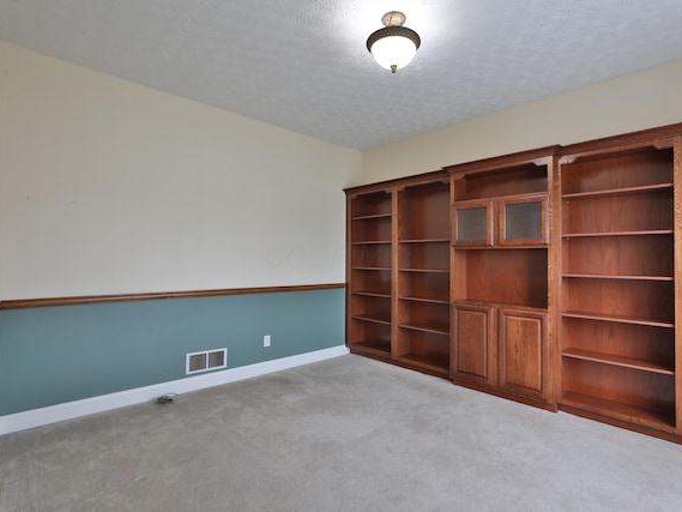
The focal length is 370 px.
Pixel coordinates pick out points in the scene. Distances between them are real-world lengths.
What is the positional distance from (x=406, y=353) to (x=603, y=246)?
7.34 ft

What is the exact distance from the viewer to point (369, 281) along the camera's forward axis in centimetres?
489

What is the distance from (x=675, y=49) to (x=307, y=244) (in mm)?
3496

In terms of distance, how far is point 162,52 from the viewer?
2633 mm

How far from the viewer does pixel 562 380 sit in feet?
10.2

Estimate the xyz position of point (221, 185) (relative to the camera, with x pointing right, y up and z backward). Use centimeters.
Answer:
(-117, 69, -364)

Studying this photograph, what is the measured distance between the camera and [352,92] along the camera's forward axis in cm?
326

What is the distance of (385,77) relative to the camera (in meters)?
2.99

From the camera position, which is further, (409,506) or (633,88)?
(633,88)

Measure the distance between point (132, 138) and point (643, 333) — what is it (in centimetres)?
433

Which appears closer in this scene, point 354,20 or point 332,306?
point 354,20

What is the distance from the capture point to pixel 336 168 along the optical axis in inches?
186

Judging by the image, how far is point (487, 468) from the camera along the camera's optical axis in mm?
2180

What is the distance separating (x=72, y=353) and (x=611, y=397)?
420 centimetres

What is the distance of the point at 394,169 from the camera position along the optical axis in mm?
4624

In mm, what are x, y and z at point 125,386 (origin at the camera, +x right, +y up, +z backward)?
(-1758, -1065, -3048)

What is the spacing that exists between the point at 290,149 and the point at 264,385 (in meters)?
2.53

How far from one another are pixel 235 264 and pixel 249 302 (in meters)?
0.43

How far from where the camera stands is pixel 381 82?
10.1ft

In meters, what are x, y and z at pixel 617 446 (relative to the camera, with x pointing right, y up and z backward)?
(1.80, -1.24, -2.43)

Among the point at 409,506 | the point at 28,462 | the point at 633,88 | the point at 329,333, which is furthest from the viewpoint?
the point at 329,333

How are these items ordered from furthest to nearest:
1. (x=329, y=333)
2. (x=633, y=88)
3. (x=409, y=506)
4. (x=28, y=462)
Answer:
1. (x=329, y=333)
2. (x=633, y=88)
3. (x=28, y=462)
4. (x=409, y=506)

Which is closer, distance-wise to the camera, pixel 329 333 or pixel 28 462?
pixel 28 462
